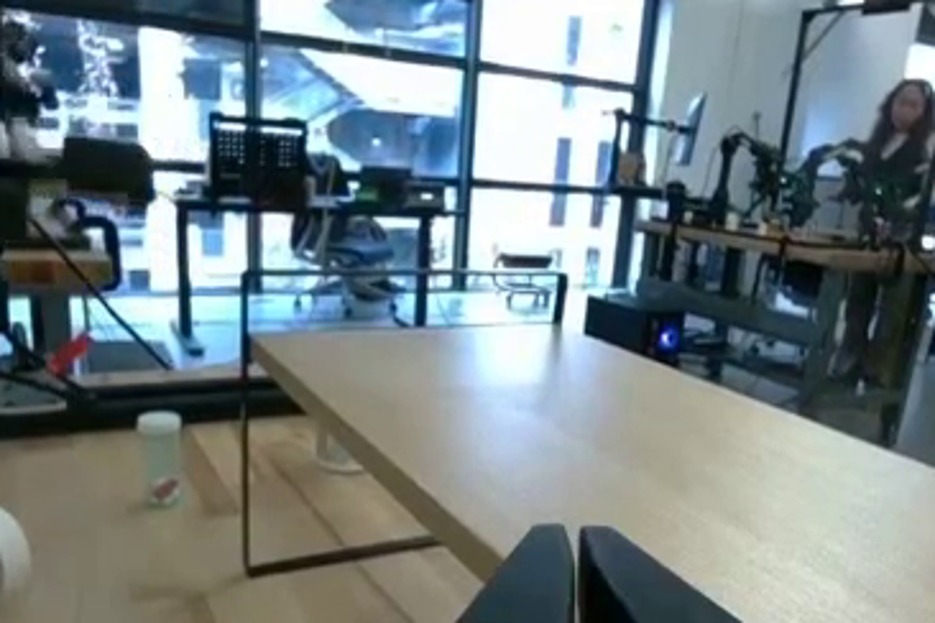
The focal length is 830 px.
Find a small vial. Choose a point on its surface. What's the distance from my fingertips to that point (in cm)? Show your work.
Where the fingertips would meet: at (591, 571), depth ≈ 10.9 cm
Small vial: at (162, 422), depth ≈ 54.9 cm
Ahead = object depth − fingertip depth = 54.9 − 10.9 = 44.0 cm
Right of the fingertips ≈ -24.1 cm
Down from the fingertips ≈ -2.4 cm
Straight-line distance = √(ahead² + right² + down²) = √(44.0² + (-24.1)² + (-2.4)²) = 50.2 cm
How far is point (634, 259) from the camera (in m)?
4.720
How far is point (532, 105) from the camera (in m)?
4.478
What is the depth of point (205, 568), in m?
0.491
